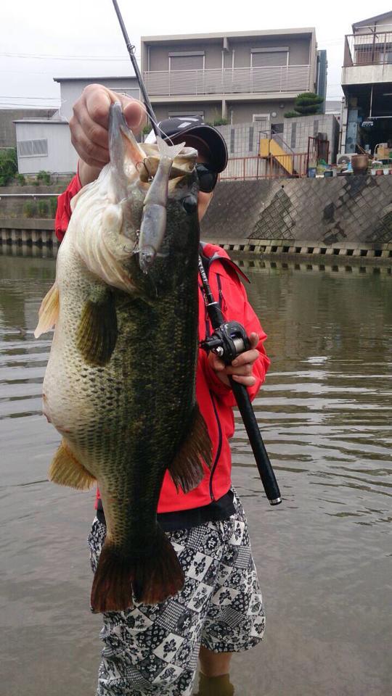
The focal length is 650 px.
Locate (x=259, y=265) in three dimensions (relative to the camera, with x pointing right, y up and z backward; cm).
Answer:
(232, 301, -2386)

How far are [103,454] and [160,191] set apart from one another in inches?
34.8

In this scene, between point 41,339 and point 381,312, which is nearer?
point 41,339

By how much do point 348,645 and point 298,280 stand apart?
16399 millimetres

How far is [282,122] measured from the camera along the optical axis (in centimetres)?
3569

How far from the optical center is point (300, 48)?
36469 millimetres

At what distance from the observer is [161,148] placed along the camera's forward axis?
196 cm

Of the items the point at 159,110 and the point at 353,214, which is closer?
the point at 353,214

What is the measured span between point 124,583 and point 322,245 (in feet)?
76.8

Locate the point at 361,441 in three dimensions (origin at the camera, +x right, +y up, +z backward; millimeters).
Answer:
(1608, -912, -6336)

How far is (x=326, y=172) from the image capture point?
26.2 metres

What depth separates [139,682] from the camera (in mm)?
2355

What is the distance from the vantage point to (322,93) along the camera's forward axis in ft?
134

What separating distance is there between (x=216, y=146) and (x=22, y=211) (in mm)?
33813

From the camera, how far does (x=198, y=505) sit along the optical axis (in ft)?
8.01

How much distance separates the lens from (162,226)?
193cm

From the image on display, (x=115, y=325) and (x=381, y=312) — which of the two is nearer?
(x=115, y=325)

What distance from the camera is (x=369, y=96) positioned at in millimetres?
31031

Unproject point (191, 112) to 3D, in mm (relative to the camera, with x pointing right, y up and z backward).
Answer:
(-268, 13425, -37125)

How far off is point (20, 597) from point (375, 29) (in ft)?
113

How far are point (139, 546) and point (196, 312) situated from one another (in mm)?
820

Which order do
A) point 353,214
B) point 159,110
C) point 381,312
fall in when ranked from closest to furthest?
1. point 381,312
2. point 353,214
3. point 159,110

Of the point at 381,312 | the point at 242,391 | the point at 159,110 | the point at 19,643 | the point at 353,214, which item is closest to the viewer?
the point at 242,391
